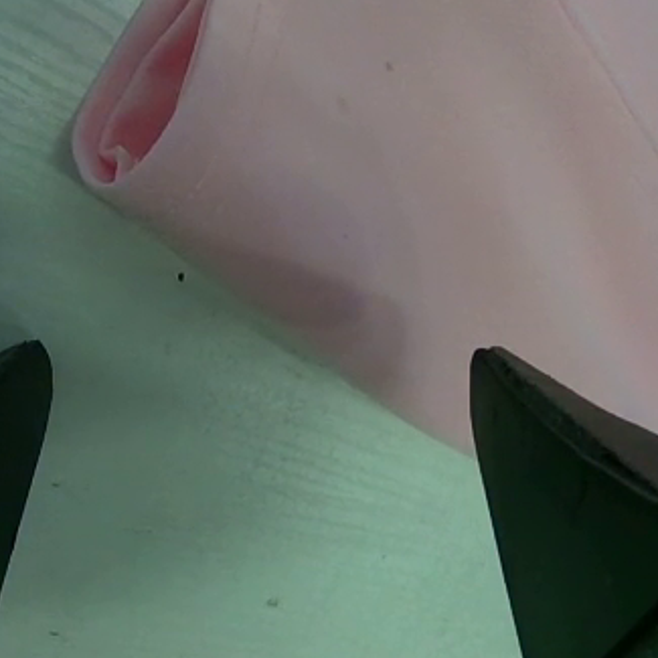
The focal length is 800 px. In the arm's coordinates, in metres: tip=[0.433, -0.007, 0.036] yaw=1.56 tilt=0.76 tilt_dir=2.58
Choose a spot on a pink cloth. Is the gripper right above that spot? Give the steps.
Pink cloth: pixel (541, 65)
Spot straight below the gripper: (221, 327)
Error right in the picture ≈ 0.079 m
Error up in the picture ≈ 0.053 m
Picture right, in the arm's axes = (cos(yaw), sin(yaw)) = (cos(1.56), sin(1.56)) = (0.011, 1.000)
Picture up, in the arm's axes = (-sin(yaw), cos(yaw)) = (-1.000, 0.011)
Move = error right · picture right + error up · picture up = 0.079 · (0.011, 1.000) + 0.053 · (-1.000, 0.011) = (-0.052, 0.080) m
New position = tip + move = (0.433, -0.007) + (-0.052, 0.080) = (0.381, 0.073) m
Distance to move = √((-0.052)² + 0.080²) = 0.095 m
Lined up (within 0.02 m)? 0.095 ≥ 0.02, so no
